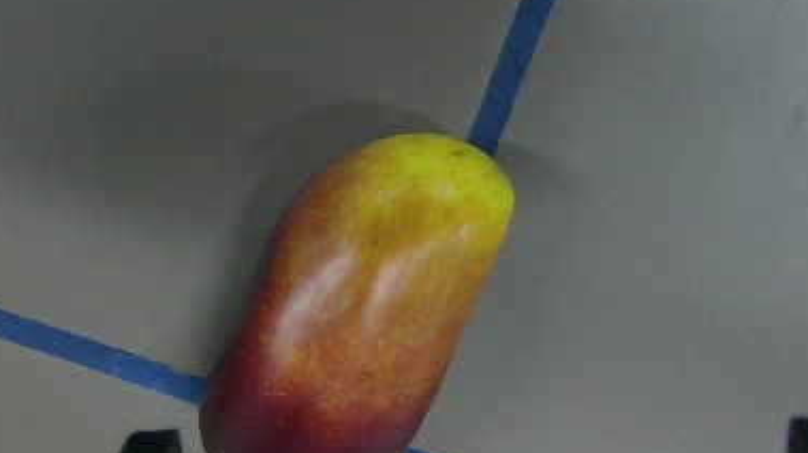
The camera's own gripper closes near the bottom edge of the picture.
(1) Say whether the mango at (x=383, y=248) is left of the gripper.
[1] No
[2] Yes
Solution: 2
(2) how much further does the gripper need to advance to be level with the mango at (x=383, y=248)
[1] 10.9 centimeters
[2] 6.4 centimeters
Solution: 1
